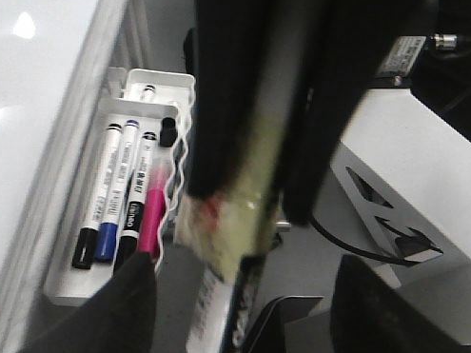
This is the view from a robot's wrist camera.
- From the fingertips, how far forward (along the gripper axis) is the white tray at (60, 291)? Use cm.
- 21.1 centimetres
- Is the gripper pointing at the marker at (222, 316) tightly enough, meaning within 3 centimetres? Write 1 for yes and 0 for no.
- 1
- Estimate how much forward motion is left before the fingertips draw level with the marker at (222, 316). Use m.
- 0.006 metres
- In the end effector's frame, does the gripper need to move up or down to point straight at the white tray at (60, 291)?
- down
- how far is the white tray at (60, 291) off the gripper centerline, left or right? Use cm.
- 14.1 centimetres to the left
